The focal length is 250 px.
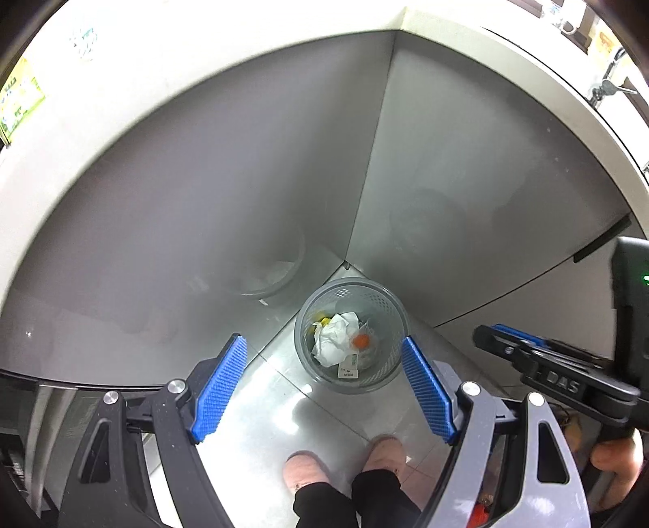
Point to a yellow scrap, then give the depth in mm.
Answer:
[323,323], 717 mm

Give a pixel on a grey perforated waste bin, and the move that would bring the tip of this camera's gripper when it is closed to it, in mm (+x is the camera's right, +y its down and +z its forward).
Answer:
(352, 334), offset (81, 146, 578)

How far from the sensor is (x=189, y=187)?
0.14m

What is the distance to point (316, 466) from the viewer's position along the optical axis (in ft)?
1.95

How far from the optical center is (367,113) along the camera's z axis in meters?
0.27

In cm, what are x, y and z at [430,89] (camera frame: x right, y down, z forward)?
(12.4, -21.3, 21.2)

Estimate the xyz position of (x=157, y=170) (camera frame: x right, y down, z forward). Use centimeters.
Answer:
(-9.9, -6.0, 11.3)

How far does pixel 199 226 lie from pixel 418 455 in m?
0.90

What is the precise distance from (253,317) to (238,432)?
0.48 metres

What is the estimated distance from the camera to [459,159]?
26.7 cm

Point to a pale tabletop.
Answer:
(252, 49)

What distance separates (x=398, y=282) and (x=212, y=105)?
2.112 ft

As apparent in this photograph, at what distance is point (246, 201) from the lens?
0.707ft

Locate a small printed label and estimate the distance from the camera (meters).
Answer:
(350, 371), 0.631 meters

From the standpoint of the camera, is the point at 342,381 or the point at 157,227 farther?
the point at 342,381

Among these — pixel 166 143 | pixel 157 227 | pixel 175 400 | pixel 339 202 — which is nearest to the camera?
pixel 175 400

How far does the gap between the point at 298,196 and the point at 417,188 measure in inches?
7.92

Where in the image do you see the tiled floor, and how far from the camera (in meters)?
(260, 423), 0.671 meters

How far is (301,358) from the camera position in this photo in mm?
533

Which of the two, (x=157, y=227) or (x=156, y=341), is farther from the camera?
(x=156, y=341)

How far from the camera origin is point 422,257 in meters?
0.51

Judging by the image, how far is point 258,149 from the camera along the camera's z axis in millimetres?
178
